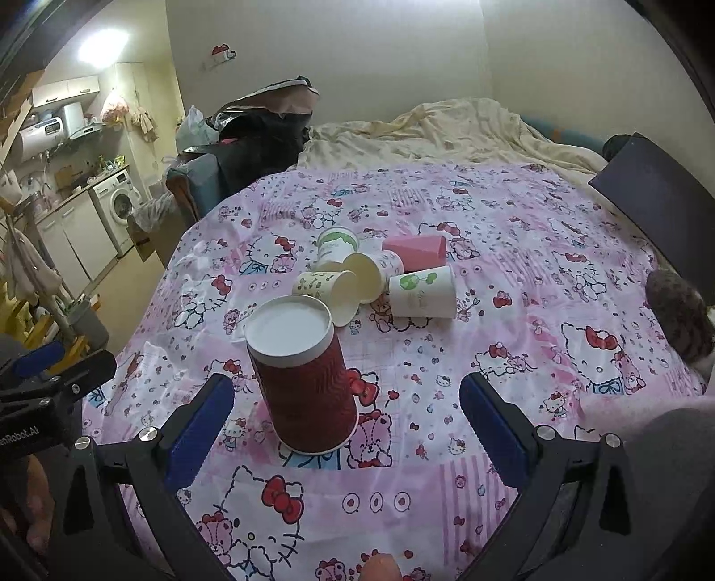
Q: Which side edge of the image, left or right, would the washing machine at (123, 194) reach first if pushed sideways along the shortest route out?
[a] right [b] left
A: b
Q: To push the red cup at (291, 339) toward the green-print cup at (423, 293), which side of the red cup at (291, 339) does my hand go on, right or left, from the camera's view?
[a] right [b] left
A: b
Q: Suppose the robot spins its wrist half a turn around the camera's viewing axis. Would the green-print cup at (423, 293) then appear right or left of the red cup at (291, 339)?
[a] right [b] left
A: b
Q: A laser rangefinder at the camera fires one pulse that strikes both the green-print cup at (423, 293) and the red cup at (291, 339). Does the reflection off the green-print cup at (423, 293) come back earlier?
[a] no [b] yes
A: a
Q: Was the camera aimed too far right to have the washing machine at (123, 194) centred?
[a] yes [b] no
A: a
